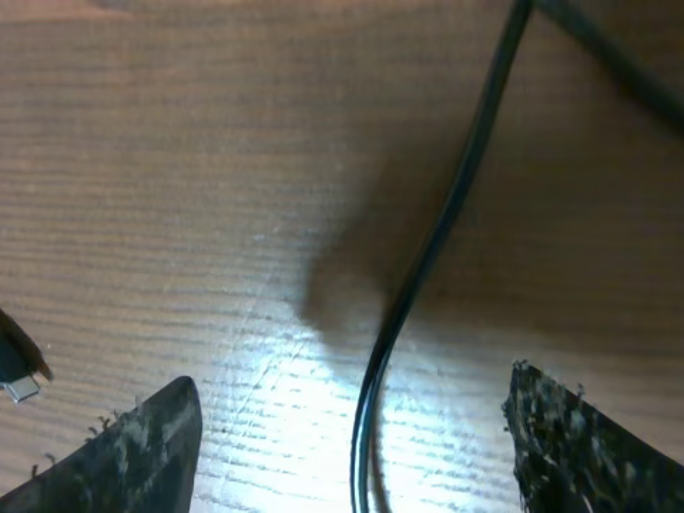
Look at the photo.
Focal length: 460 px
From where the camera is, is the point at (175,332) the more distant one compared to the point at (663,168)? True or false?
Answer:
True.
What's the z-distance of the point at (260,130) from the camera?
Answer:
13.2 cm.
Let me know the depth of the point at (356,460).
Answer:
13.3 cm.
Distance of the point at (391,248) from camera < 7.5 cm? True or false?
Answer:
False.
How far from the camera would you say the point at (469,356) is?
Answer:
12.5 cm.
